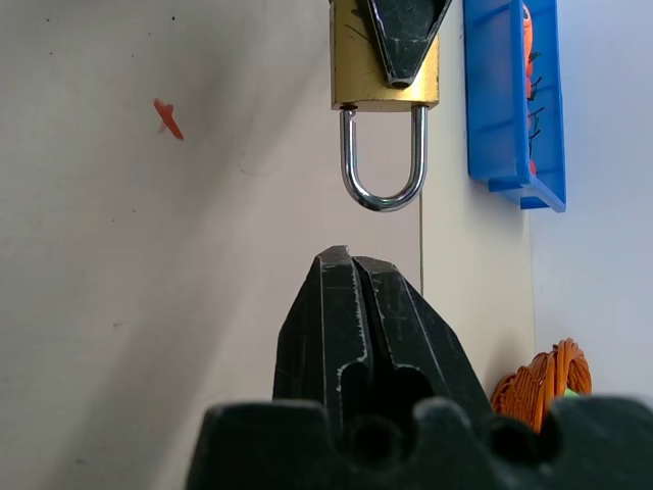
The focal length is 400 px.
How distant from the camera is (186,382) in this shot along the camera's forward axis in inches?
5.72

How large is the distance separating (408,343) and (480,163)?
37.5 centimetres

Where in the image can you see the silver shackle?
(385, 164)

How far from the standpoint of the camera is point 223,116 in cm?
17.2

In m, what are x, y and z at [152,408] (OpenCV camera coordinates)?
(-0.058, 0.056, 0.134)

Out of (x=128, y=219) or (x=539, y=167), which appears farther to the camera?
(x=539, y=167)

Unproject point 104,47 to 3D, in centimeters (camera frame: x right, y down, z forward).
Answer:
(-7.3, -6.6, 13.2)

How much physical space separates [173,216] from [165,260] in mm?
17

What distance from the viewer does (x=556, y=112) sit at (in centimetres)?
53.4

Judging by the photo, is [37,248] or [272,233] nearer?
[37,248]

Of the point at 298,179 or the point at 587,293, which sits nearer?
the point at 298,179

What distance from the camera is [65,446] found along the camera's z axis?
11.3cm

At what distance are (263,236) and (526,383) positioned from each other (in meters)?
0.33

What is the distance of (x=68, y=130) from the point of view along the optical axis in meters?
0.12

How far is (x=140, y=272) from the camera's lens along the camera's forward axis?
0.446 feet

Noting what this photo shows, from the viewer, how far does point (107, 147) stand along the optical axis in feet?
0.43

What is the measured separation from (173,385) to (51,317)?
47 mm

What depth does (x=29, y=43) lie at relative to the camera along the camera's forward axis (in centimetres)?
11.5
